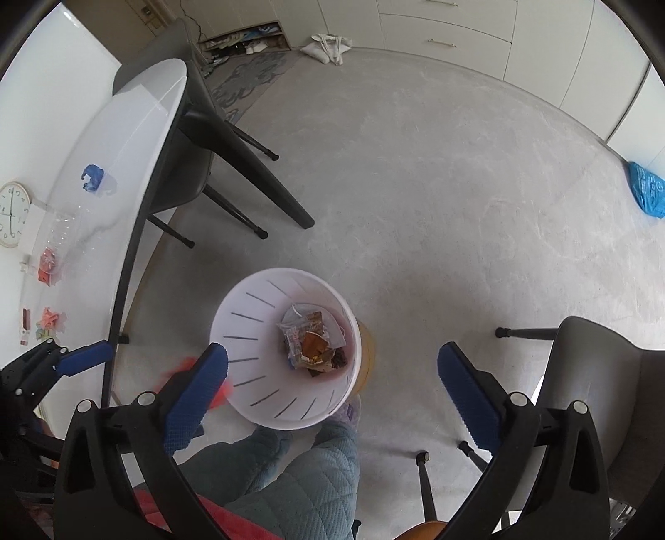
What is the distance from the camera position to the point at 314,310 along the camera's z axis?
54.1 centimetres

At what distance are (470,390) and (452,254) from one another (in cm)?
86.0

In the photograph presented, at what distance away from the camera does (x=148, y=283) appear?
1158 millimetres

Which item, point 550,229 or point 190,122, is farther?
point 550,229

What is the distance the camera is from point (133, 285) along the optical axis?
113.4 cm

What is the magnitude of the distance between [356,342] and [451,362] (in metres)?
0.25

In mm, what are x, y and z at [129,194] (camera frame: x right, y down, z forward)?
(-237, -91, 218)

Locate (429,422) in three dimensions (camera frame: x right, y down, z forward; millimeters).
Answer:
(330, 511, 722)

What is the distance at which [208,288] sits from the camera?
3.423 feet

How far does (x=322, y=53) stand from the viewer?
1.27 m

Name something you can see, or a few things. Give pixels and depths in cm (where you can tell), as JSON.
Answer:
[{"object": "grey chair", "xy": [602, 373]}, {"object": "clear bottle", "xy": [62, 232]}, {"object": "bin", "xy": [249, 316], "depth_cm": 46.5}]

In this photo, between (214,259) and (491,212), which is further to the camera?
(214,259)

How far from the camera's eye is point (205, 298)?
1035mm

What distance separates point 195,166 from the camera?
64.3cm

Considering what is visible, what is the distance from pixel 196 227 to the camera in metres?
1.15

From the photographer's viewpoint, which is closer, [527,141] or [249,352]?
[249,352]

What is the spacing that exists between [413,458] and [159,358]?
1226 millimetres

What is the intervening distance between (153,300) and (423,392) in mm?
1339
